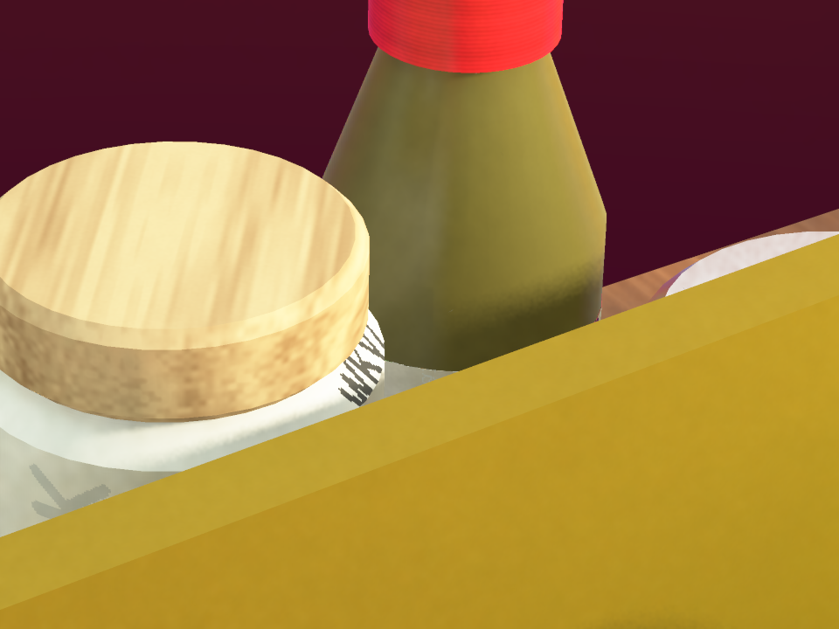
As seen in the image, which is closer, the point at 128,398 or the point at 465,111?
the point at 128,398

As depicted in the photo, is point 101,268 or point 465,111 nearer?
point 101,268

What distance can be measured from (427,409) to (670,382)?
0.037 metres

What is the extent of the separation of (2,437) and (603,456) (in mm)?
83

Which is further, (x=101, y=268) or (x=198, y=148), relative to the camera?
(x=198, y=148)

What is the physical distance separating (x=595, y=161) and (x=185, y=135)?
34.1 cm

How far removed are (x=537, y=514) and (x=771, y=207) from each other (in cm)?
195.9

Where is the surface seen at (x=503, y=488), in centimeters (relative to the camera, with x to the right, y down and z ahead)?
(1.2, 2.4, 39.8)

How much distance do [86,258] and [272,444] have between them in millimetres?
40

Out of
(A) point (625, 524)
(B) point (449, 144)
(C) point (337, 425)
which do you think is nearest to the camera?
(C) point (337, 425)

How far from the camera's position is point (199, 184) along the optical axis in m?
0.421

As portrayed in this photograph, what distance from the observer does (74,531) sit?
36.8cm

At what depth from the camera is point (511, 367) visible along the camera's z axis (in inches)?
15.85

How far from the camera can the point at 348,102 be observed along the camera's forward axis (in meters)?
2.479

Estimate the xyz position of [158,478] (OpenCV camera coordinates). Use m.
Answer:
(-0.035, 0.022, 0.395)

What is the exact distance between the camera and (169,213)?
1.358 feet

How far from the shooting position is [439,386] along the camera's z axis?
1.306 feet

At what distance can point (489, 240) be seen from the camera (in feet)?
1.468

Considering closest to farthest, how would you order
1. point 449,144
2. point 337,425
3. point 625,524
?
point 337,425
point 625,524
point 449,144

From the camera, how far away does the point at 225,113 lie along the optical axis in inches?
96.77

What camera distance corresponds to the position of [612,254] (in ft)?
7.459

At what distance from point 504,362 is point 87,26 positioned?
222.4 cm

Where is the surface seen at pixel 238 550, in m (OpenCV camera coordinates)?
(-0.023, 0.030, 0.373)
